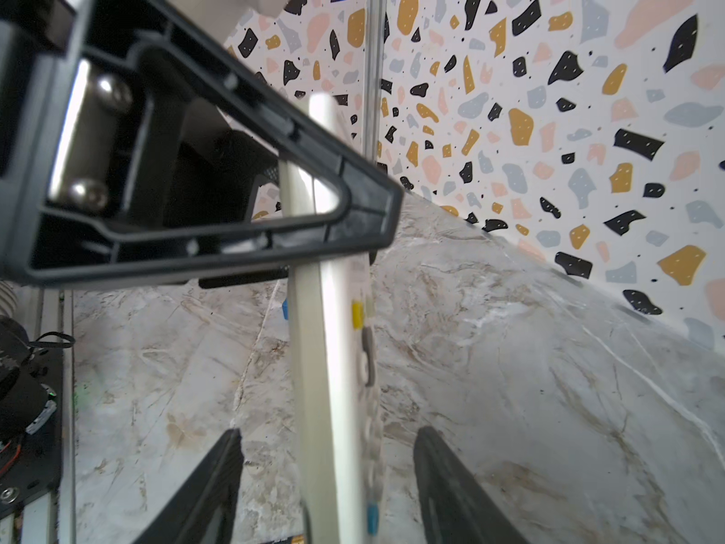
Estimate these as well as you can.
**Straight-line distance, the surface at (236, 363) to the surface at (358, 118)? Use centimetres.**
65.0 cm

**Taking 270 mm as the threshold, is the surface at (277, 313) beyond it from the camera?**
Yes

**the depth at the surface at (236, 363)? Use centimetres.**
39.9 cm

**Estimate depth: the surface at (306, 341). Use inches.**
3.0 in

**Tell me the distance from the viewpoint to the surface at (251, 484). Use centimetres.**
30.1 cm

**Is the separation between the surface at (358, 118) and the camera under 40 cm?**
No

